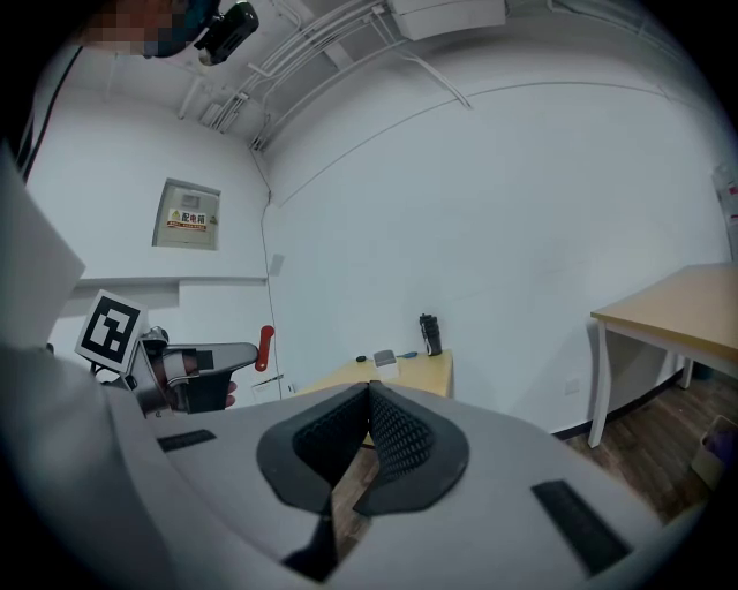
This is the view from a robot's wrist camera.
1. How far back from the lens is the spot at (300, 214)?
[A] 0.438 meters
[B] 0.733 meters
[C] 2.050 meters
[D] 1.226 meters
D
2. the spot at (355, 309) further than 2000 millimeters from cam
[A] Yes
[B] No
B
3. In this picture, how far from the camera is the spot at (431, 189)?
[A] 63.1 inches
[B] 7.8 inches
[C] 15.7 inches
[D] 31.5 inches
D
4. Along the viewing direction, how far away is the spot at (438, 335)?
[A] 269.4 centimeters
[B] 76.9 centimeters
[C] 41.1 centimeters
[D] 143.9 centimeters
B
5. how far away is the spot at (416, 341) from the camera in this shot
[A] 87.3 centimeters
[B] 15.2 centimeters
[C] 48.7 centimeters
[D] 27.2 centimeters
A
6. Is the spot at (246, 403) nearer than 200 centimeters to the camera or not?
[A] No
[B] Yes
B
